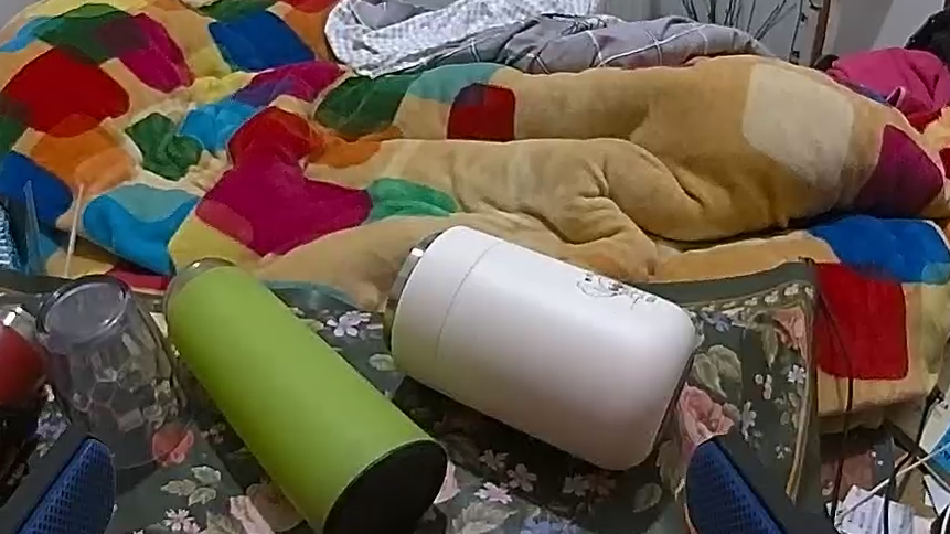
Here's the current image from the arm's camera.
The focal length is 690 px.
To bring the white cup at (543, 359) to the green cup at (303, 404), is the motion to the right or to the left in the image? Left
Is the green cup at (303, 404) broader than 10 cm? No
